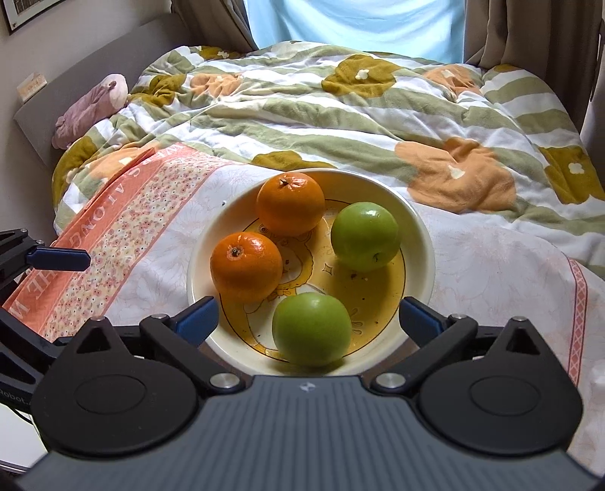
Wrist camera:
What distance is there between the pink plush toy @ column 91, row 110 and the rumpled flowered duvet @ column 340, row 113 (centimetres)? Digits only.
99.1

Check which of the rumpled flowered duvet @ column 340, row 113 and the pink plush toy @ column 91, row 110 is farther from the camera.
pink plush toy

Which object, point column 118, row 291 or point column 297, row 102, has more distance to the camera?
point column 297, row 102

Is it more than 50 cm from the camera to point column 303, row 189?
No.

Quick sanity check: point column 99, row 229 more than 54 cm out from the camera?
No.

